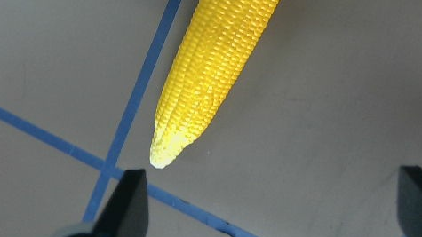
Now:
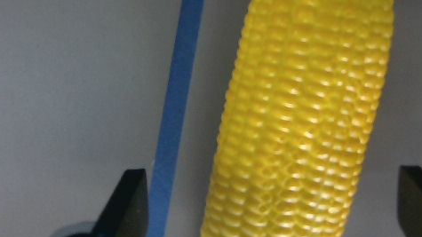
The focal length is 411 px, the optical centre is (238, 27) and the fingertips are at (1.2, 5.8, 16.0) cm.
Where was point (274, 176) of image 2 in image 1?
[211, 36]
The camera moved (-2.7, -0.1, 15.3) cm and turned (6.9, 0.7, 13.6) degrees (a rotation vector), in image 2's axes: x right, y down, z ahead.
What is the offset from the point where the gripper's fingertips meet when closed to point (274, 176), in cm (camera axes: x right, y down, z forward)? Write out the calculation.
In image 1: (211, 36)
Lens distortion: small
With the camera's turn undone = (211, 36) rotated by (-6.9, -0.7, -13.6) degrees = (214, 92)
Parallax in y = 92 - 176 = -84 px
Pixels from centre = 92 - 27 = 65 px
Depth = (focal length * move down - pixels from centre * move ahead) / parallax = (411 * (-0.1) - 65 * 15.3) / (-84) = (-41.1 - 994.5) / (-84) = -1035.6 / (-84) = 12.3 cm
Right of the camera = (x - centre x) * depth / focal length = (274 - 238) * 12.3 / 411 = 1.1 cm
Down from the camera = (y - centre y) * depth / focal length = (176 - 27) * 12.3 / 411 = 4.5 cm
From the fingertips = (right, down, depth) - fingertips = (1.1, 4.5, 12.3) - (1.2, 5.8, 16.0) = (-0.1, -1.3, -3.7) cm
Is that point where the fingertips would close? maybe
